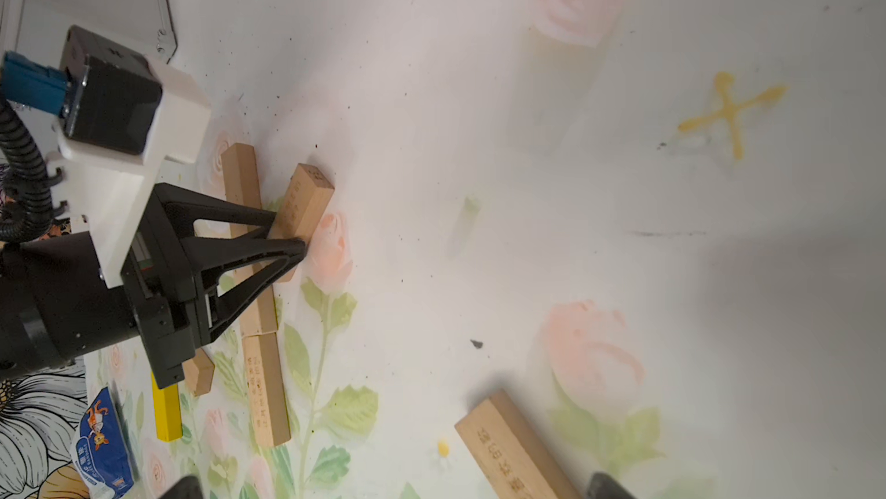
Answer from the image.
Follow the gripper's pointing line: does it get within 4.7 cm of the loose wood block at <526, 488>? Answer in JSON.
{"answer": false}
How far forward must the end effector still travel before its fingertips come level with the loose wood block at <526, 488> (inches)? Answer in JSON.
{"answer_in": 1.7}
